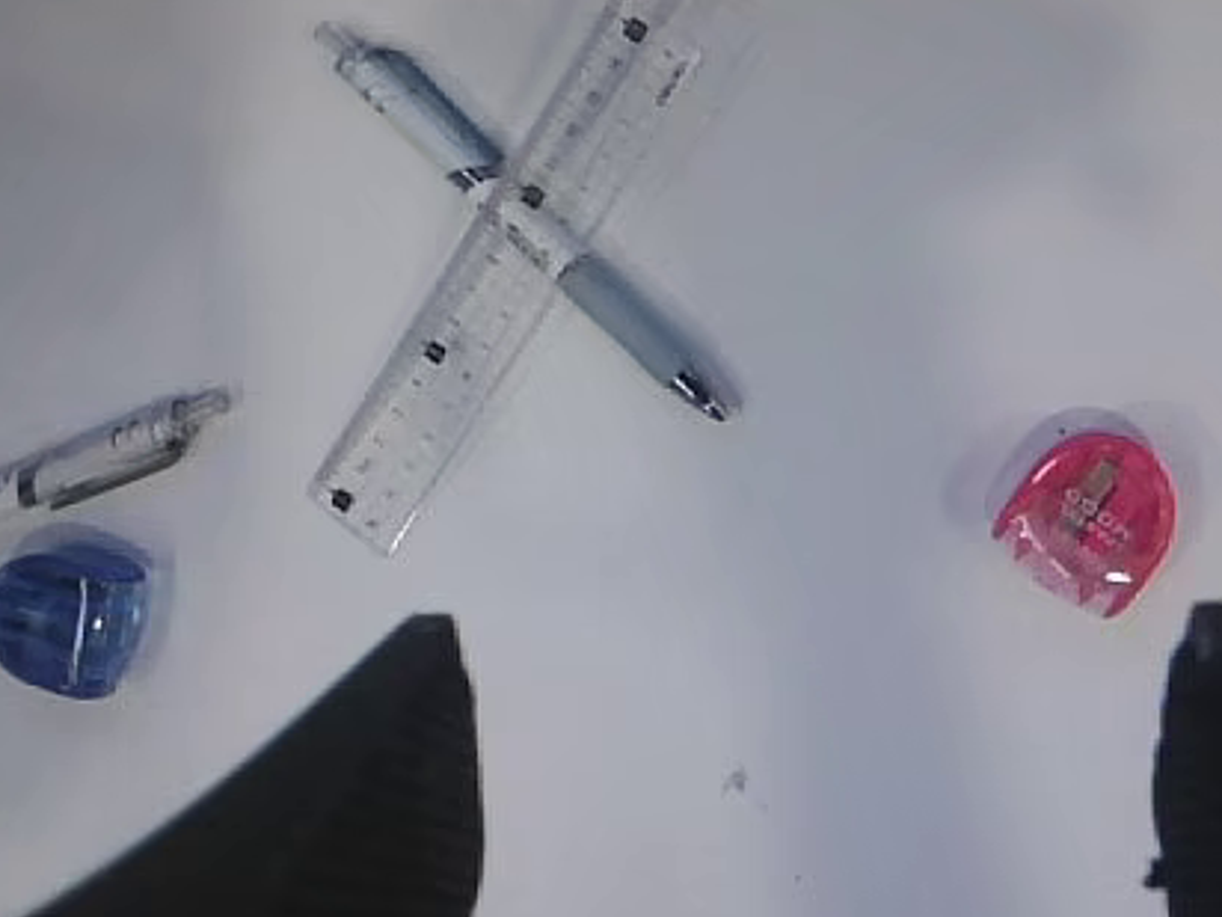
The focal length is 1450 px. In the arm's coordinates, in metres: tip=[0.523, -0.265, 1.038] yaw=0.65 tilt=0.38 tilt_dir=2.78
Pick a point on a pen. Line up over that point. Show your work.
Pen: pixel (152, 437)
Spot straight below the gripper: (994, 345)
Offset right in the image ≈ -0.225 m
Offset up in the image ≈ -0.028 m
Image right, in the arm's axes = (cos(yaw), sin(yaw)) = (cos(0.65), sin(0.65)) = (0.796, 0.605)
Image up, in the arm's axes = (-sin(yaw), cos(yaw)) = (-0.605, 0.796)
Move = offset right × image right + offset up × image up = -0.225 × (0.796, 0.605) + (-0.028) × (-0.605, 0.796) = (-0.162, -0.158) m
Target = tip + move = (0.523, -0.265) + (-0.162, -0.158) = (0.361, -0.423) m
Distance to move = √((-0.162)² + (-0.158)²) = 0.226 m
Already lined up (within 0.02 m)? 0.226 ≥ 0.02, so no
